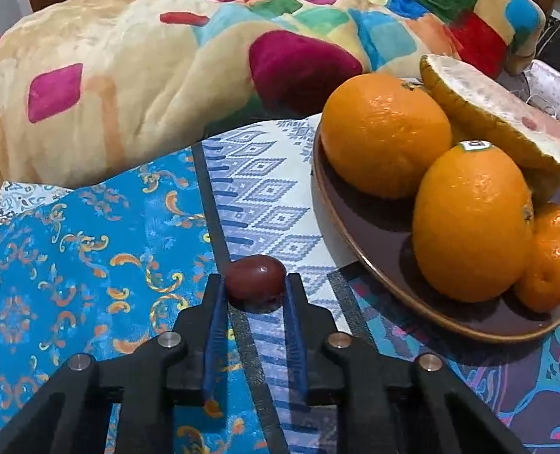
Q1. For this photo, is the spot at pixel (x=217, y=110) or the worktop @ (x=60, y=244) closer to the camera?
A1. The worktop @ (x=60, y=244)

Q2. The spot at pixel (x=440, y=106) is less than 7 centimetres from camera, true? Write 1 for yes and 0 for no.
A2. 0

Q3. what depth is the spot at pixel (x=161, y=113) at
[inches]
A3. 11.7 inches

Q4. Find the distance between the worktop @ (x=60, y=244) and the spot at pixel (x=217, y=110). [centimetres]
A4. 22.9 centimetres

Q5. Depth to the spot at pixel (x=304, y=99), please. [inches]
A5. 13.0 inches

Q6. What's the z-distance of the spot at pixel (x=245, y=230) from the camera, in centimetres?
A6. 14.8 centimetres

